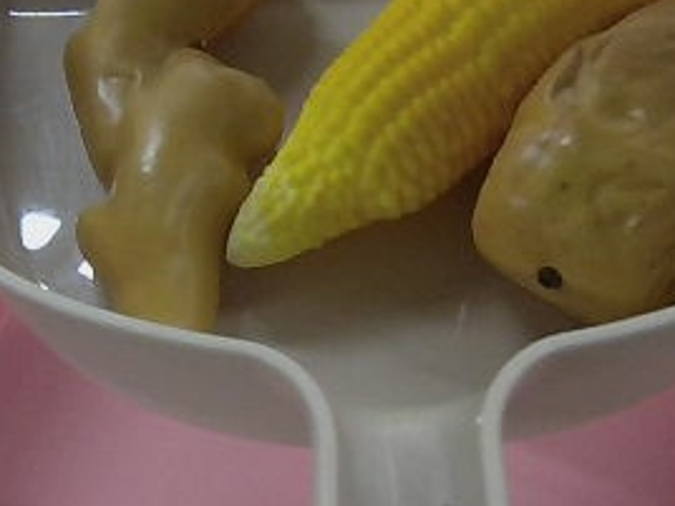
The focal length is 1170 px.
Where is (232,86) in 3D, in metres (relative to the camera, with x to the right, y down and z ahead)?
(-0.020, -0.032, 0.224)

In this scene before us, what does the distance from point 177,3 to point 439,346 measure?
8.6 centimetres

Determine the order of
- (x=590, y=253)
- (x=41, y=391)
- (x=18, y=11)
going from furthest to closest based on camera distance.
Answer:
(x=41, y=391)
(x=18, y=11)
(x=590, y=253)

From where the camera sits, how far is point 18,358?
0.470 m

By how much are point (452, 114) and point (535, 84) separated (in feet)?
0.055

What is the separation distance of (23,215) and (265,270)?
0.166ft

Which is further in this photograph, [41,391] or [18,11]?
[41,391]

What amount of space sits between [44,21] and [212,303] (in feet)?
0.263

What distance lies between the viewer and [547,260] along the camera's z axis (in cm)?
20.9

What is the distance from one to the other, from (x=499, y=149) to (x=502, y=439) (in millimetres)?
69

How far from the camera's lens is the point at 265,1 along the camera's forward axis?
255mm

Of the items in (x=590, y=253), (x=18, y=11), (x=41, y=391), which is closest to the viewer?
(x=590, y=253)

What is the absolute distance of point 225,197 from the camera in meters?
0.219

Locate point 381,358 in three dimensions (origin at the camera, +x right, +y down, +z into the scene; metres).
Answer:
(0.008, 0.020, 0.221)

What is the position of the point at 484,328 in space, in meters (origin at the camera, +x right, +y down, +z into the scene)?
(0.028, 0.014, 0.223)

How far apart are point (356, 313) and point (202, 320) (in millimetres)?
30

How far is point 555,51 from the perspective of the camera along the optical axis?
221 mm

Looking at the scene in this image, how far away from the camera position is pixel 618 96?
0.205m

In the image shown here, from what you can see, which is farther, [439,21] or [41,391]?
[41,391]

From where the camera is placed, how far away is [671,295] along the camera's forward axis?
0.210 meters

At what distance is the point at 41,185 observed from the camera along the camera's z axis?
0.237m

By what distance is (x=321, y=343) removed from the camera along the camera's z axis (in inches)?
8.77

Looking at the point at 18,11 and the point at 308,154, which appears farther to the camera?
the point at 18,11
